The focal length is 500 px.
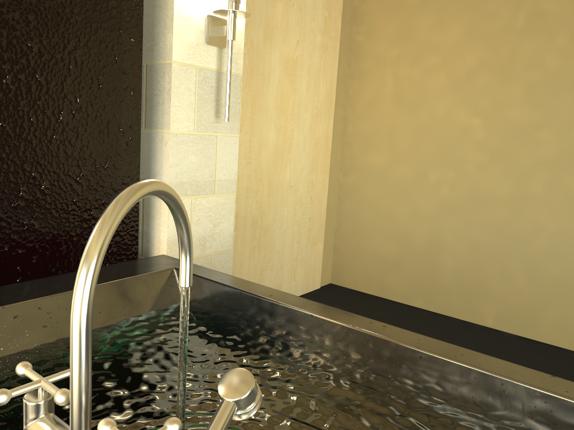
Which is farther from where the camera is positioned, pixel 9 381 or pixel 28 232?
pixel 28 232

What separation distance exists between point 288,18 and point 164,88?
4.58 feet

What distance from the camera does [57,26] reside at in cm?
180

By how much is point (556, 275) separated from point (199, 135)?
8.03 feet

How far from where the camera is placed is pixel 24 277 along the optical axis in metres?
1.84

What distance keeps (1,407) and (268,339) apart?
0.73 m

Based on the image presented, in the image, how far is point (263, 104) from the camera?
323 cm

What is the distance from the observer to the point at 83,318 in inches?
18.3

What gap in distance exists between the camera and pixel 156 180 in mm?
583

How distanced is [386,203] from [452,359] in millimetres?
2746

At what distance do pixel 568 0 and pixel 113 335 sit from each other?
3.20 meters

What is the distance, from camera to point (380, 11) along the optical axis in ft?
12.5

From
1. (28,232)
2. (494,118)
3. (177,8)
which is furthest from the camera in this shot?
(494,118)

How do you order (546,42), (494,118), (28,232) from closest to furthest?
(28,232), (546,42), (494,118)

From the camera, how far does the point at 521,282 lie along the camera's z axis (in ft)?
11.0

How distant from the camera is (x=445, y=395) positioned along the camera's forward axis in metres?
1.23

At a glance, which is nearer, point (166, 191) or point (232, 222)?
point (166, 191)

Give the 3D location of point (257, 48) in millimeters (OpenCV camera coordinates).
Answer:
(-187, -991, 3106)

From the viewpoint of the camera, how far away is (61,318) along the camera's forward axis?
1.46m

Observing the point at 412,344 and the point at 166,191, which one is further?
the point at 412,344

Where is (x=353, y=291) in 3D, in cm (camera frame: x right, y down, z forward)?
(55, 69, 410)

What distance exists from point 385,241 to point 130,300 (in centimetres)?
263

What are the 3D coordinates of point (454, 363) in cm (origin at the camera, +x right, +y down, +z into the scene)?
(41, 38, 121)
